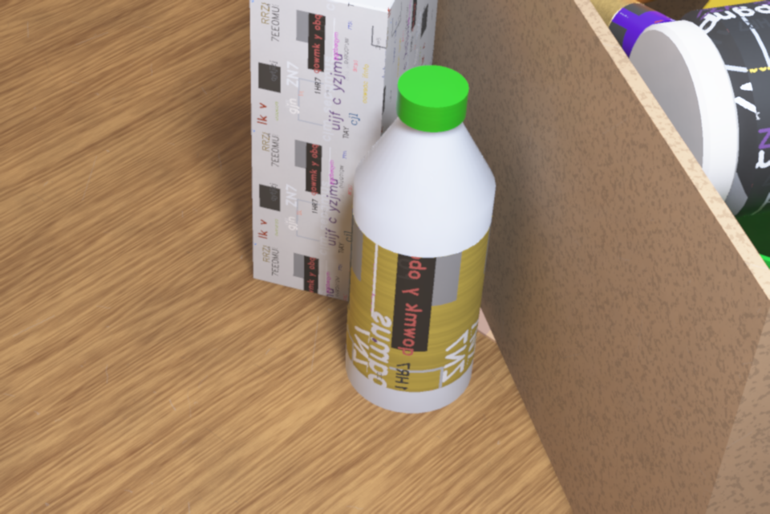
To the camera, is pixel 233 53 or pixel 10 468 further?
pixel 233 53

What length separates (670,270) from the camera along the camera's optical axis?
0.540 meters

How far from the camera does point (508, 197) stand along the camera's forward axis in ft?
2.318

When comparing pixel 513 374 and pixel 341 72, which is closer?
pixel 341 72

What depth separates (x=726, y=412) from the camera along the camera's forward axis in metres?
0.512

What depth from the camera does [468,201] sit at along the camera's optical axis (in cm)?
64.7

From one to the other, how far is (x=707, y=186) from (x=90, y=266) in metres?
0.384

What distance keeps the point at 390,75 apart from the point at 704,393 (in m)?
0.236

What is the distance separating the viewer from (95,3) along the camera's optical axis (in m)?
0.970

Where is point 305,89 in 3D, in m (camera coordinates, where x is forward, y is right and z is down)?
(0.695, -0.037, -0.077)

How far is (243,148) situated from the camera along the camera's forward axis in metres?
0.867

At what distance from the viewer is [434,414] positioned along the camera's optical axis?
0.724 metres

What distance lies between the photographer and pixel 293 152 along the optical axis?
722mm

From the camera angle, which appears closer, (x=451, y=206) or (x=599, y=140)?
(x=599, y=140)

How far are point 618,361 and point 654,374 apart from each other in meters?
0.035

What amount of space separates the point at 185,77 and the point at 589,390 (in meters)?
0.384

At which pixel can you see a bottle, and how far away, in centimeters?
[419, 250], 65.2 centimeters

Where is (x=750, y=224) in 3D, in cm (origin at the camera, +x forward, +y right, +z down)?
(73.2, 17.8, -1.6)
